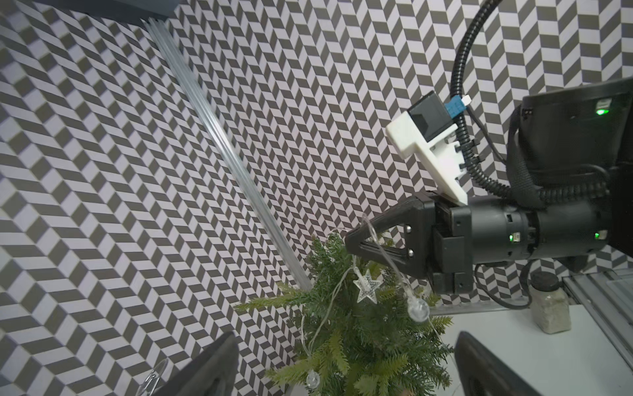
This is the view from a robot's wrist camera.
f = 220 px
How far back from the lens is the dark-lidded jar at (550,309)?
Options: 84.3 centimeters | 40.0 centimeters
40.0 centimeters
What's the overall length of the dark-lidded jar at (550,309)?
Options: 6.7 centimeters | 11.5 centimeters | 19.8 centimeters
11.5 centimeters
